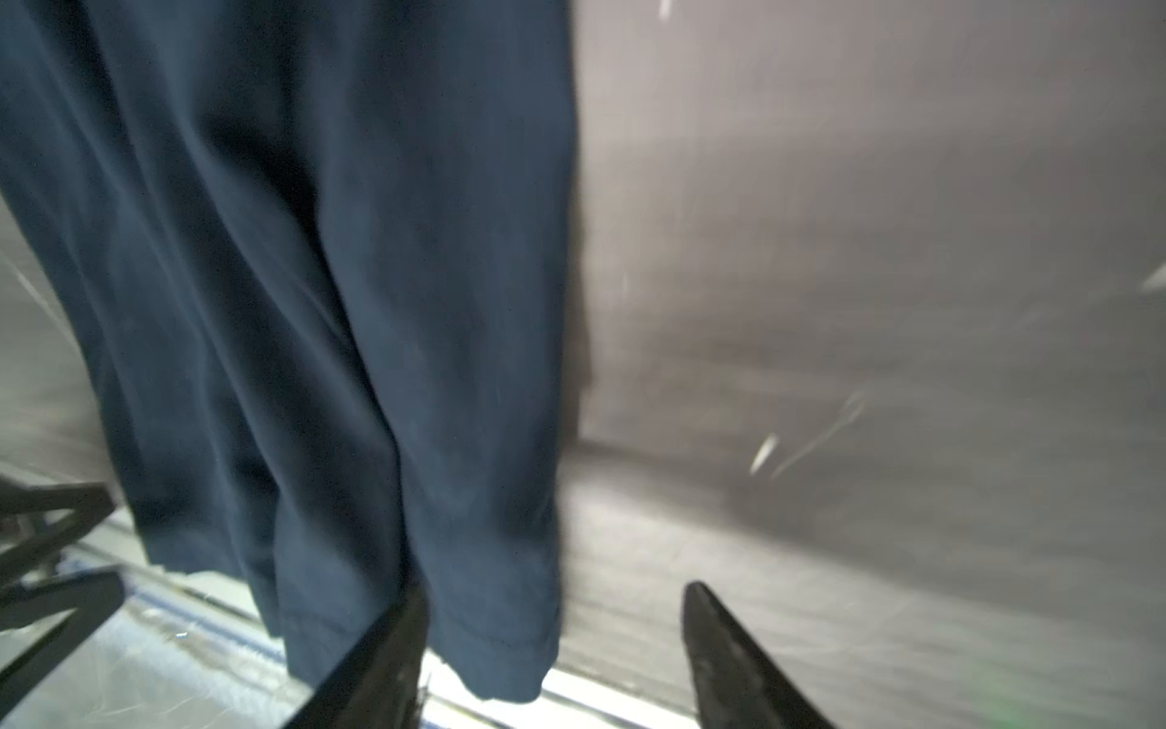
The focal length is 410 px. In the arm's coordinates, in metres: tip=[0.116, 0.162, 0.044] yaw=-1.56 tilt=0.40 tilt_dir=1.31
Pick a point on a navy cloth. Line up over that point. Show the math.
Navy cloth: pixel (285, 180)
Where the gripper would land: (603, 502)
Gap right in the picture ≈ -0.083 m
Gap up in the picture ≈ 0.084 m
Picture right, in the arm's axes = (cos(yaw), sin(yaw)) = (cos(-1.56), sin(-1.56)) = (0.011, -1.000)
Picture up, in the arm's axes = (-sin(yaw), cos(yaw)) = (1.000, 0.011)
Move = gap right × picture right + gap up × picture up = -0.083 × (0.011, -1.000) + 0.084 × (1.000, 0.011) = (0.083, 0.084) m
New position = tip + move = (0.116, 0.162) + (0.083, 0.084) = (0.199, 0.246) m
Distance to move = √(0.083² + 0.084²) = 0.118 m
Lined up already (within 0.02 m)? 0.118 ≥ 0.02, so no
